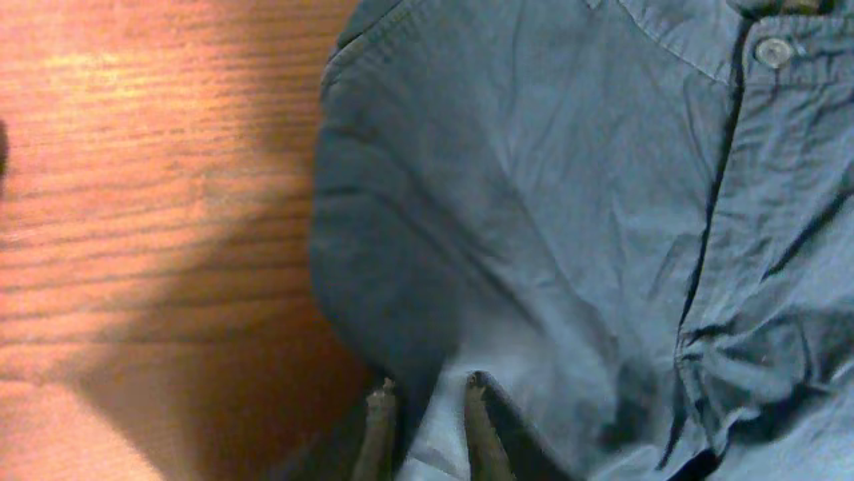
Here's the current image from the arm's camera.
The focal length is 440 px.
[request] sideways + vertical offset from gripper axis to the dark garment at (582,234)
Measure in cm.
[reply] 8.1 to the right, 2.6 down
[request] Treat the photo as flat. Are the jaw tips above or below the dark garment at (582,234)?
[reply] below
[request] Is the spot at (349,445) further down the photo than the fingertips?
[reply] yes
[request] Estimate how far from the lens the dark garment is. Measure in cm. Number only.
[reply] 22.9
